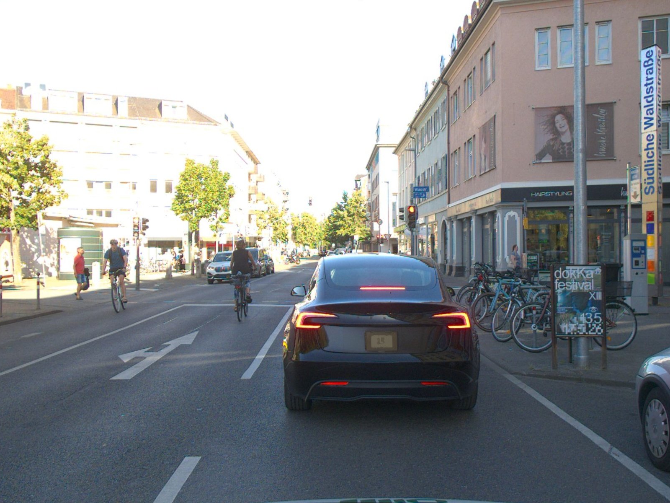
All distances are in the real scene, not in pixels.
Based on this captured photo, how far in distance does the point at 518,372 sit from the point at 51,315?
14.0m

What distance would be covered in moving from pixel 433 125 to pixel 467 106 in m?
10.9

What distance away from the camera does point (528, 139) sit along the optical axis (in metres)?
26.8

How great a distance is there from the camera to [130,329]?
13.7 metres

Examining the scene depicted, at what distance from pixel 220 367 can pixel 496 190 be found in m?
21.0

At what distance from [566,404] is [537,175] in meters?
21.4

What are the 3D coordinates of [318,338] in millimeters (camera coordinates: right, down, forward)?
(-139, 726, 5922)

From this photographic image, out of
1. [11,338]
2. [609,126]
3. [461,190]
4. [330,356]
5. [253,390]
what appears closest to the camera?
[330,356]

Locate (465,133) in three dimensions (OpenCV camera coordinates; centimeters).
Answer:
(672, -576, 3455)

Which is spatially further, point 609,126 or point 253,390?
point 609,126

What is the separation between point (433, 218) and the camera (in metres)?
45.7

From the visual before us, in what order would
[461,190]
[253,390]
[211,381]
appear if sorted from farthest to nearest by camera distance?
[461,190]
[211,381]
[253,390]

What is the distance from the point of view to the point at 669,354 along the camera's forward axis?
190 inches

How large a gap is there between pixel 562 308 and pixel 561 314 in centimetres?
7

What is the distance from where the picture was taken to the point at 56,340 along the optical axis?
12.4 meters

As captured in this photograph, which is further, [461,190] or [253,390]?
[461,190]

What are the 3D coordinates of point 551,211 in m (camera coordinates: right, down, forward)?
(8.92, -1.58, 27.52)

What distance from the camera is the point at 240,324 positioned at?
46.9 ft

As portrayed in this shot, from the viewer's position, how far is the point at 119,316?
16626mm

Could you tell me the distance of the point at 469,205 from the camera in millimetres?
33134

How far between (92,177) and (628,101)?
2628 inches

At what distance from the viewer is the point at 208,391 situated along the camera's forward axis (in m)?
7.36

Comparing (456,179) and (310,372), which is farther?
(456,179)
